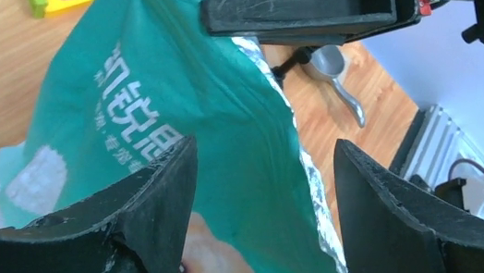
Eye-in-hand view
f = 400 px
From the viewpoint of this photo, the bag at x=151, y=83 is 0.161m away.
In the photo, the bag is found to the left of the gripper.
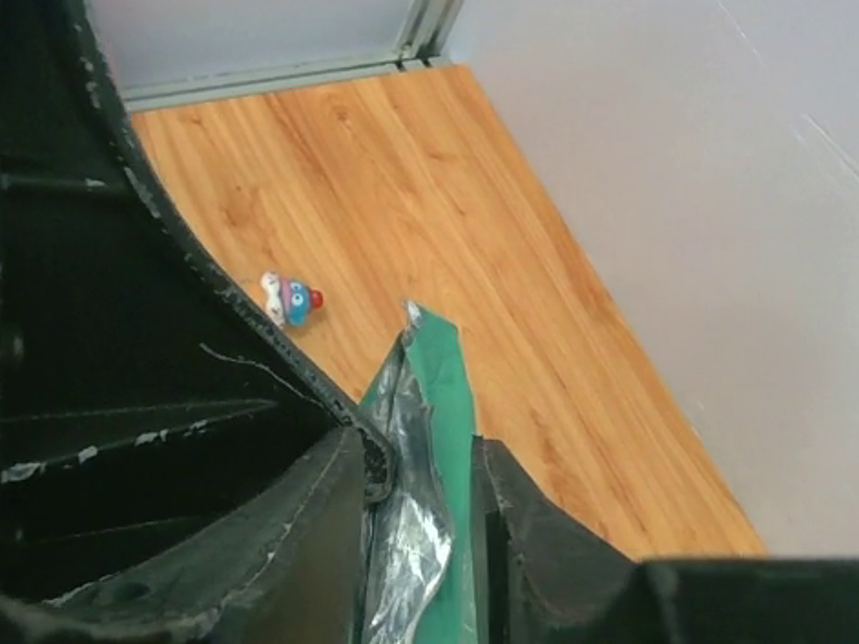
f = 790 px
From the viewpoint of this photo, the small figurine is 0.536m away.
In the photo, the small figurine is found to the left of the gripper.
